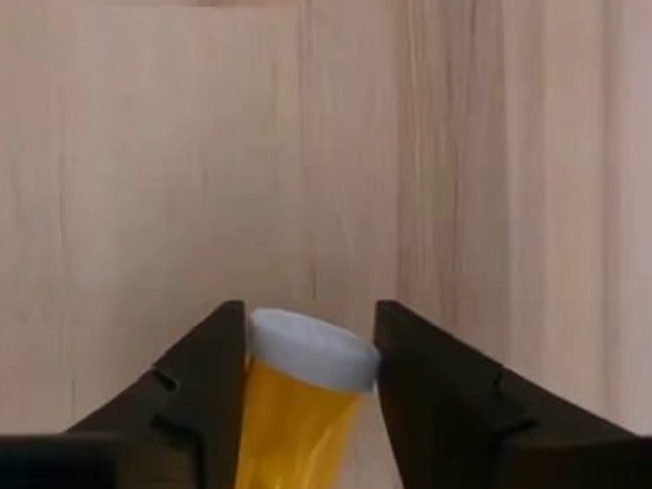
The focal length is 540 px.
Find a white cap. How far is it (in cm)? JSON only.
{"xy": [303, 345], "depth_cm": 9.5}
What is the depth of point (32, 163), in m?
0.111
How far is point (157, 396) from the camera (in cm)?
6.5
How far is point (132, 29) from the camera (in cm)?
11.2
